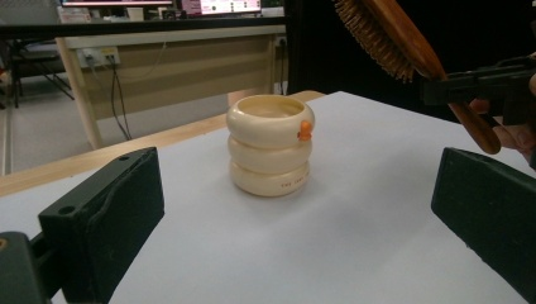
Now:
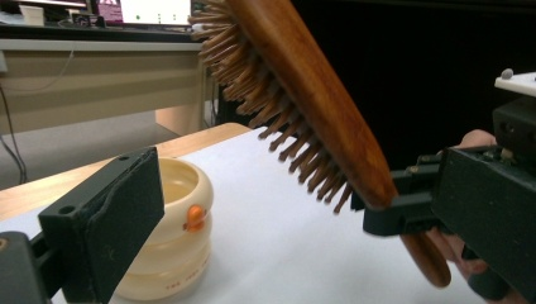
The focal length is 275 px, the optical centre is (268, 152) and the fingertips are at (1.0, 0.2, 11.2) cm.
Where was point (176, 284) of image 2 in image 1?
[288, 184]
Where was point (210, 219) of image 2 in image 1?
[311, 143]
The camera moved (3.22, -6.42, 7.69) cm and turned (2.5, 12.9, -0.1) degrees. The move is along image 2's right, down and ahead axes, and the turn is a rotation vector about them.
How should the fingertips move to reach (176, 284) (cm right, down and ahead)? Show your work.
Match in image 1: (288, 184)
Lens distortion: small
With the camera's turn undone = (288, 184) rotated by (-2.5, -12.9, 0.1) degrees = (226, 197)
Shift in y = 197 - 284 = -87 px
Pixels from centre = 197 - 152 = 45 px
Depth = (focal length · move down - pixels from centre · move ahead) / shift = (275 · (-6.42) - 45 · 7.69) / (-87) = (-1765.5 - 346.05) / (-87) = -2111.55 / (-87) = 24.3 cm
Right of the camera = (x - centre x) · depth / focal length = (176 - 268) · 24.3 / 275 = -8.1 cm
Down from the camera = (y - centre y) · depth / focal length = (284 - 152) · 24.3 / 275 = 11.7 cm
Offset = (right, down, depth) - fingertips = (-8.1, 11.7, 24.3) - (1.0, 0.2, 11.2) = (-9.1, 11.5, 13.1) cm
Between the fingers? no
